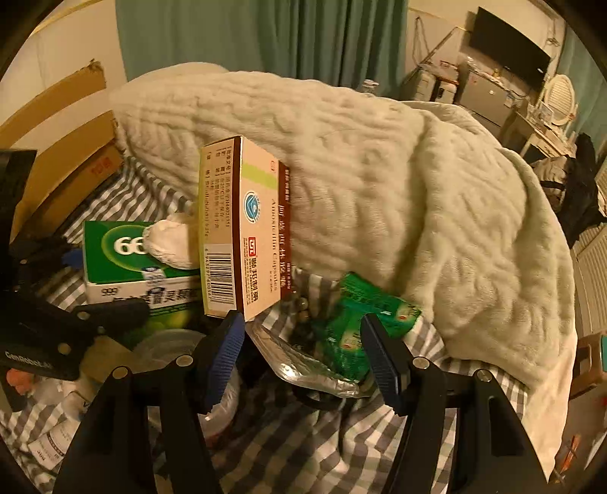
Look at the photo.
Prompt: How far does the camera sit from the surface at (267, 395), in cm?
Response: 15 centimeters

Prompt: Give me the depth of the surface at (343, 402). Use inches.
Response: 5 inches

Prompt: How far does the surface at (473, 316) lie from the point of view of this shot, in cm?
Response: 14 centimeters

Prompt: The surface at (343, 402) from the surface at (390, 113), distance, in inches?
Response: 9 inches

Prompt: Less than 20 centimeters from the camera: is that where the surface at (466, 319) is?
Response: yes

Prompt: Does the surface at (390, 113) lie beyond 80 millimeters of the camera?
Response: yes

